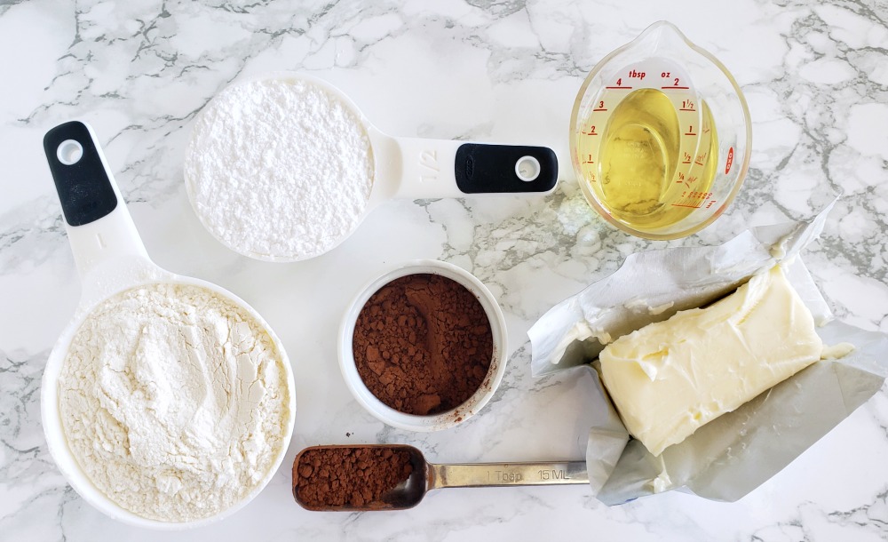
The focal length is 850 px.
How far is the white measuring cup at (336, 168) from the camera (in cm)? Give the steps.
Edge pixels: (216, 95), (550, 191)
True size ≈ 13.5 cm
Apparent size = √((550 − 216)² + (191 − 95)²) = 348 px
Distance = focal length × true size / apparent size = 850 × 13.5 / 348 = 33.0 cm
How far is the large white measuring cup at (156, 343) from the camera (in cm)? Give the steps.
Edge pixels: (90, 128), (85, 500)
True size ≈ 14.2 cm
Apparent size = √((90 − 85)² + (500 − 128)²) = 372 px
Distance = focal length × true size / apparent size = 850 × 14.2 / 372 = 32.4 cm
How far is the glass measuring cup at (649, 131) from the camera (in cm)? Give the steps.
Edge pixels: (660, 21), (660, 240)
True size ≈ 8.7 cm
Apparent size = 240 − 21 = 219 px
Distance = focal length × true size / apparent size = 850 × 8.7 / 219 = 33.8 cm
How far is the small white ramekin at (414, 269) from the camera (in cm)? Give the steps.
Edge pixels: (423, 260), (423, 432)
True size ≈ 6.7 cm
Apparent size = 432 − 260 = 172 px
Distance = focal length × true size / apparent size = 850 × 6.7 / 172 = 33.1 cm
